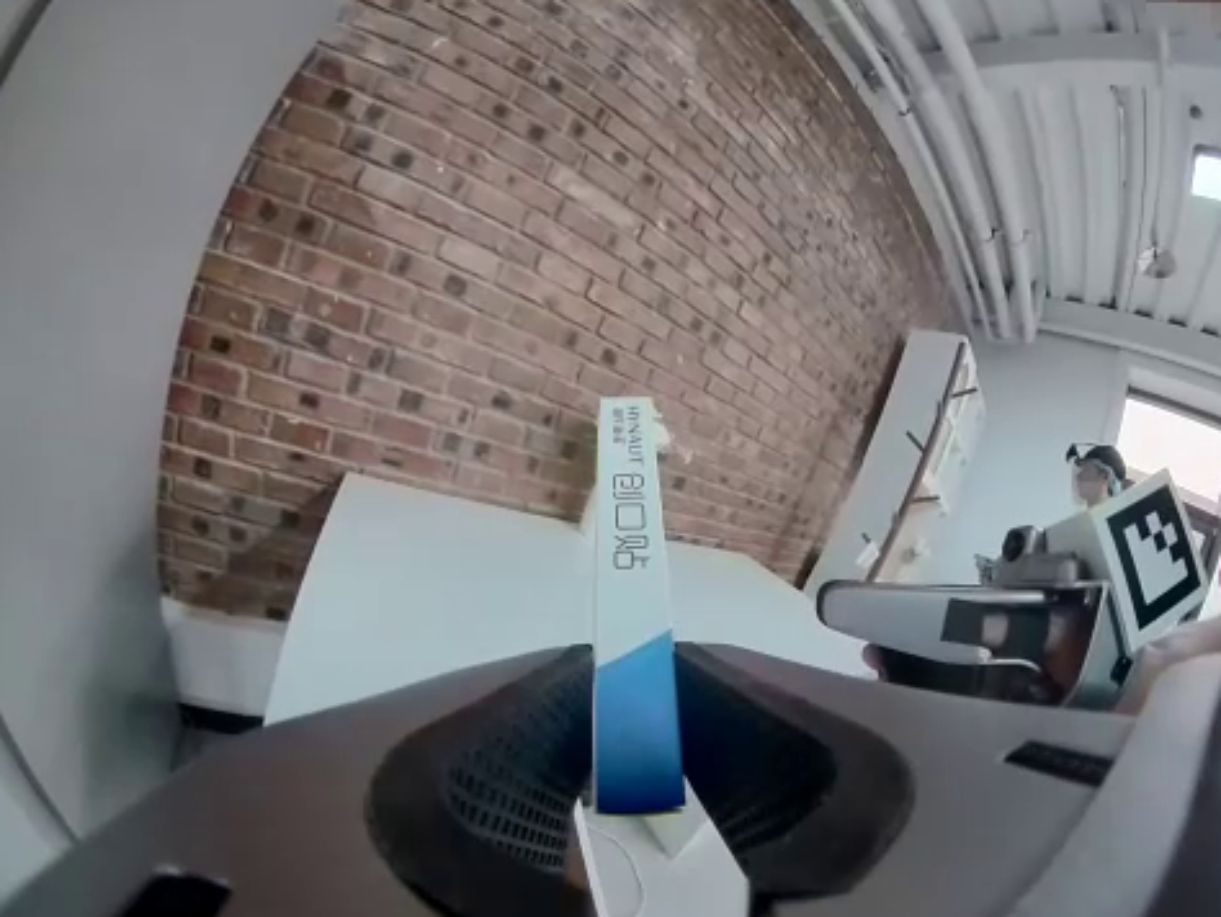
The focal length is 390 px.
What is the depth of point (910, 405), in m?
1.460
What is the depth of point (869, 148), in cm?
114.7
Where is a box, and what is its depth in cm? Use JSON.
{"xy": [629, 598], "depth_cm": 10.5}
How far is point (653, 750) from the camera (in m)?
0.085
